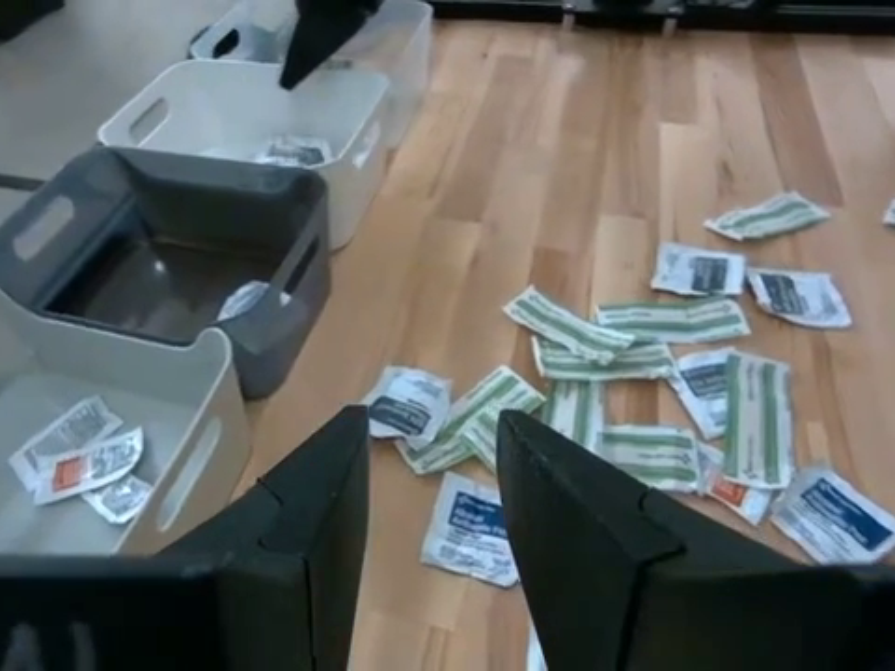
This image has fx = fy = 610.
If you covered the left half of this photo with your hand, would most of the green-and-white strip at (593, 342) still be visible?
a) no
b) yes
b

If one arm comes in from the left edge of the photo and another from the right, which arm is farther from the green-and-white strip at (593, 342), right or left?
a) left
b) right
a

